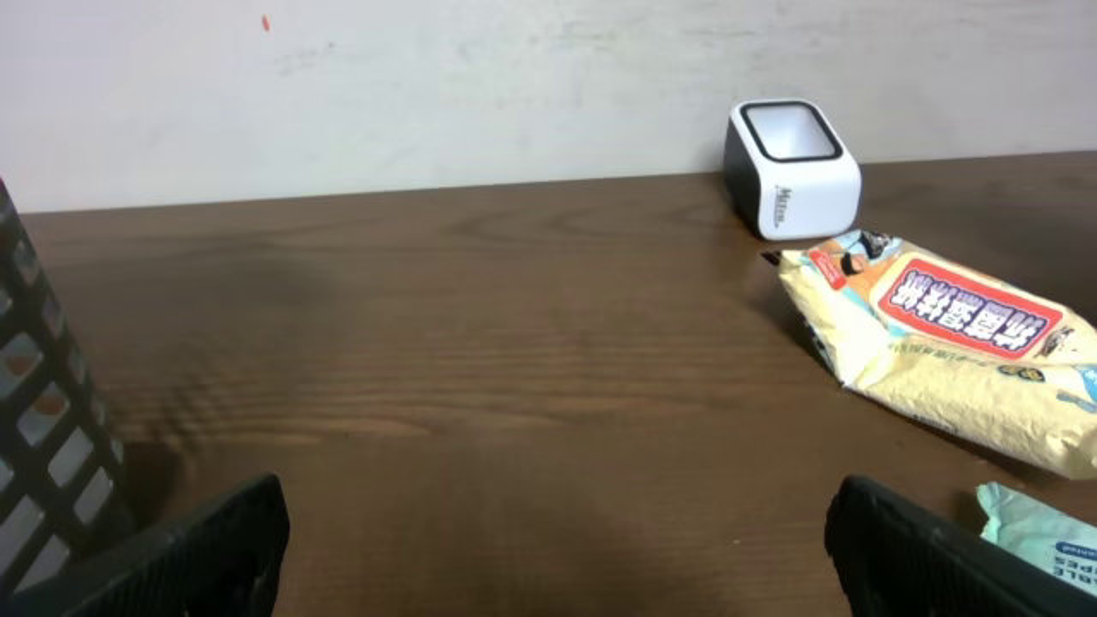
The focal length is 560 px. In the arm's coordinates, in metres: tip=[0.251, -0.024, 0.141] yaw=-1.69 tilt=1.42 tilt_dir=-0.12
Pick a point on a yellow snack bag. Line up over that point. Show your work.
Yellow snack bag: at (972, 353)
Going straight down, the gripper lands: below the picture
Error right in the picture ≈ 0.228 m
Error up in the picture ≈ 0.175 m
Picture right, in the arm's axes = (cos(yaw), sin(yaw)) = (cos(-1.69), sin(-1.69)) = (-0.119, -0.993)
Picture up, in the arm's axes = (-sin(yaw), cos(yaw)) = (0.993, -0.119)
Move = error right × picture right + error up × picture up = 0.228 × (-0.119, -0.993) + 0.175 × (0.993, -0.119) = (0.147, -0.247) m
New position = tip + move = (0.251, -0.024) + (0.147, -0.247) = (0.398, -0.271) m
Length of the move = √(0.147² + (-0.247)²) = 0.287 m
Lined up already (within 0.02 m)? 0.287 ≥ 0.02, so no
